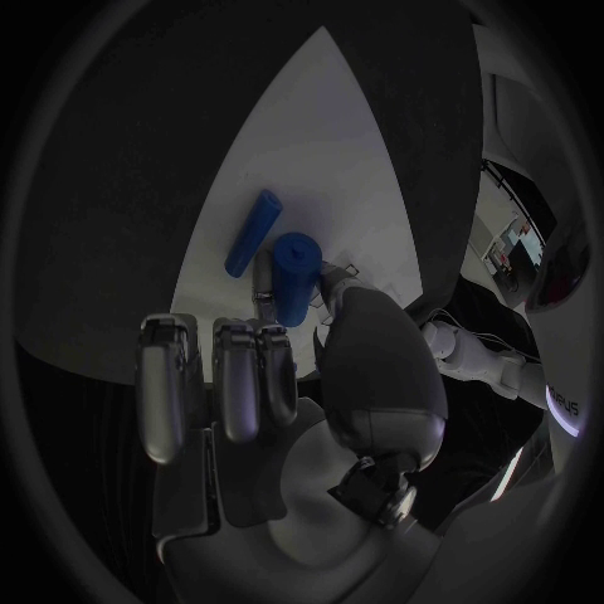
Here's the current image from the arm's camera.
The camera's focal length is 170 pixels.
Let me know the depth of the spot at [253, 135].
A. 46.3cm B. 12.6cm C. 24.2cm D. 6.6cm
D
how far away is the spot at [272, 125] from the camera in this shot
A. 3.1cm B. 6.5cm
B
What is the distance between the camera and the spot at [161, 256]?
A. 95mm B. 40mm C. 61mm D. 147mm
A
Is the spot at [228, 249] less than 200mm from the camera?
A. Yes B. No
A
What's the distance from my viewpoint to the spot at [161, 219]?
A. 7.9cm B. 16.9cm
A
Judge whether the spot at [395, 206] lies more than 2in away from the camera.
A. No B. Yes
B
